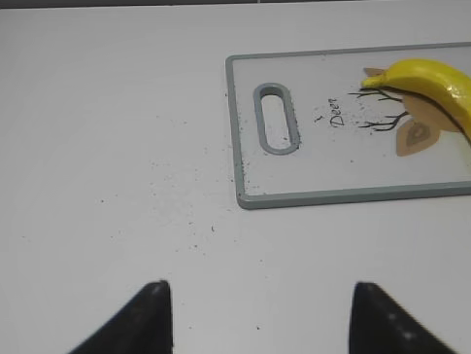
- the grey-rimmed white plastic cutting board near 250,197 lateral offset from jaws: left by 0.6 cm
- the grey-rimmed white plastic cutting board near 250,197 offset from the jaw tips along pointing direction: 29.9 cm
